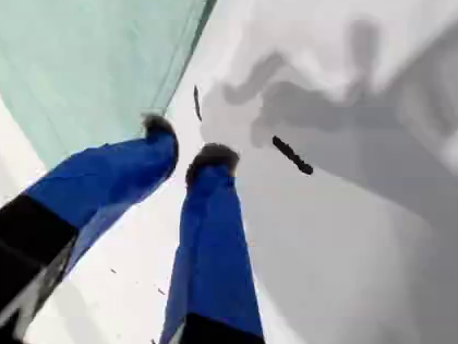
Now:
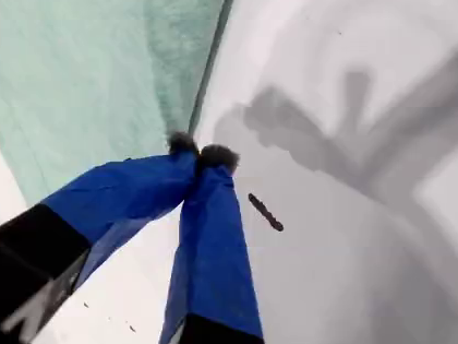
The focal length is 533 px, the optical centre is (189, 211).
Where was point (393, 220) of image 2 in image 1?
[438, 142]
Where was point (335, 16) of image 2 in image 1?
out of view
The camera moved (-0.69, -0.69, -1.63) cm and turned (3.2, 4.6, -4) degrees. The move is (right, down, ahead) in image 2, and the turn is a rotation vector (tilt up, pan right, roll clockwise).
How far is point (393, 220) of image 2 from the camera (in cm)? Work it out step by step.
Same point in image 1: (438, 142)
Lens distortion: small
Corrected for the turn = (438, 142) rotated by (-3.2, -4.6, 4) degrees = (390, 189)
Shift in y = 189 - 220 = -31 px
Pixels from centre = 189 - 211 = -22 px
Depth = (focal length × move down - pixels from centre × move ahead) / shift = (533 × (-0.69) - (-22) × (-1.63)) / (-31) = (-367.77 - 35.86) / (-31) = -403.63 / (-31) = 13.0 cm
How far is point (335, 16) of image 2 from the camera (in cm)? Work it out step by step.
Same point in image 1: out of view, so can't triangulate
Depth ≈ 13.2 cm
